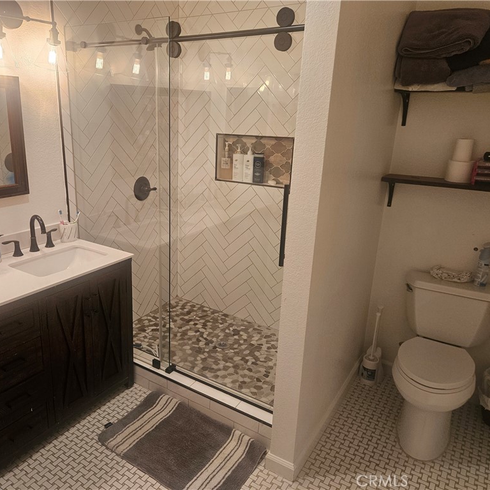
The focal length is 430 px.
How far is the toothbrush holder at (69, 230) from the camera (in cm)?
259.6
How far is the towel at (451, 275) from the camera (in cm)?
243.2
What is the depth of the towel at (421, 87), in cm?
224.9
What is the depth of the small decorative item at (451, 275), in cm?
243.2
